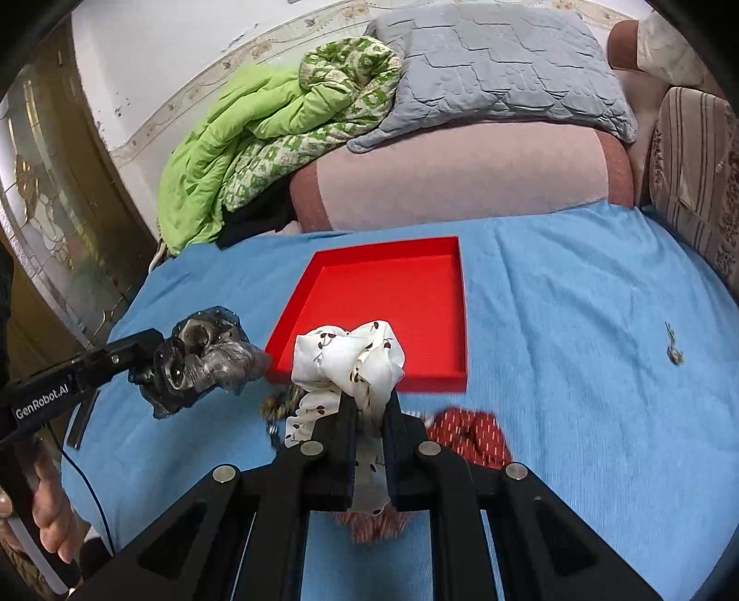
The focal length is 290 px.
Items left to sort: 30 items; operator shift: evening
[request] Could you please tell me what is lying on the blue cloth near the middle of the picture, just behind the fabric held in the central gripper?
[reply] It is a shallow red tray.
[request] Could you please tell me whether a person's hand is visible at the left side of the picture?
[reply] Yes, it is.
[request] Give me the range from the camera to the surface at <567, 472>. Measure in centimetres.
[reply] approximately 16.7 centimetres
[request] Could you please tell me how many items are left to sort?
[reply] 30 items.
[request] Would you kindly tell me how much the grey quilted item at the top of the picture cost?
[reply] I'm sorry, but I can't tell its price from a photo.
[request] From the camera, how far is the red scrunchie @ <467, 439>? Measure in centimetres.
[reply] approximately 19.6 centimetres
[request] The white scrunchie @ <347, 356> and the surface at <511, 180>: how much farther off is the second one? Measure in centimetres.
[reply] approximately 33.0 centimetres
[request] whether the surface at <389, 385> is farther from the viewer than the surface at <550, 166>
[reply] no
